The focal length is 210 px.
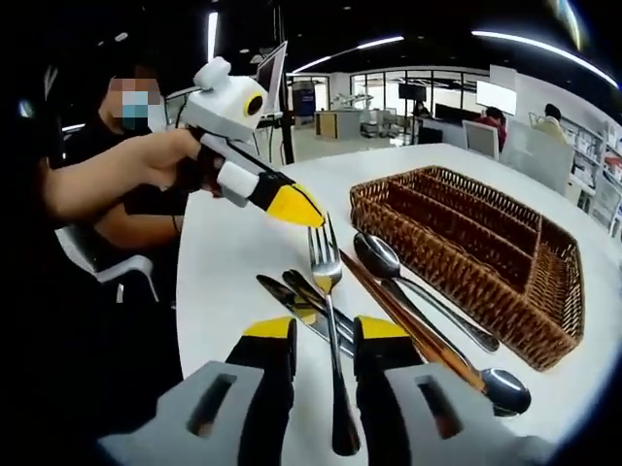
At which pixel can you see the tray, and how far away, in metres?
(442, 277), 0.177 metres

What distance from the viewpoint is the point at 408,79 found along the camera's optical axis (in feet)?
13.335

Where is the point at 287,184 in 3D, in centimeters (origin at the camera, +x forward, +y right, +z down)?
(16.6, -2.9, -3.5)

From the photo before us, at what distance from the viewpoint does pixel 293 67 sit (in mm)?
4562

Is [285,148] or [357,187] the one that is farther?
[285,148]

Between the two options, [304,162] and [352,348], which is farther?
[304,162]

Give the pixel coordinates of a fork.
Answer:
(327, 264)

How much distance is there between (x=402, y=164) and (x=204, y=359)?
0.610m

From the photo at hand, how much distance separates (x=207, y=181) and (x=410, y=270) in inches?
9.55

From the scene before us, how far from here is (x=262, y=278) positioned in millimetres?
217

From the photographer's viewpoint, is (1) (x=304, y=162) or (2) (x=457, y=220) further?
(1) (x=304, y=162)

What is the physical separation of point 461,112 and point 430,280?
4.576 m

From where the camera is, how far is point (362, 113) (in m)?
4.423

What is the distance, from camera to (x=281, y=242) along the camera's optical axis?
0.272 meters

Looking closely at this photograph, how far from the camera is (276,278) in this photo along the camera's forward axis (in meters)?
0.217

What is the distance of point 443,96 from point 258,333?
571.4 cm

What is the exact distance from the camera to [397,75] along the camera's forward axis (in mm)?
4166

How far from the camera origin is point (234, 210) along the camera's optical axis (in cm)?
36.2

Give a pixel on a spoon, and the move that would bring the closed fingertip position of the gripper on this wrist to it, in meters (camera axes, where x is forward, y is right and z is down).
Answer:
(377, 256), offset (0.082, 0.047, -0.025)

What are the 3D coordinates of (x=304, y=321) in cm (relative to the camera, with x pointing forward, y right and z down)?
(16.9, -1.6, 8.4)
